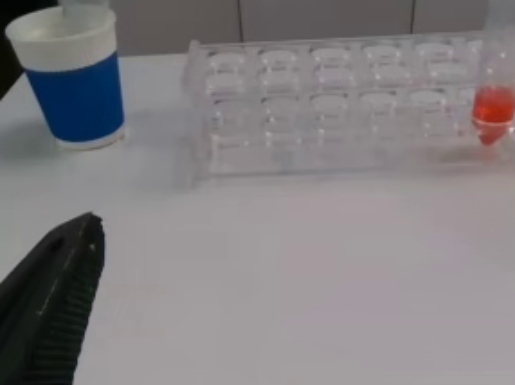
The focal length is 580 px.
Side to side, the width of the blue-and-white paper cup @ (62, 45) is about 2.5 inches.
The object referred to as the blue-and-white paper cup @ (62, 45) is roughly 4.2 inches long.
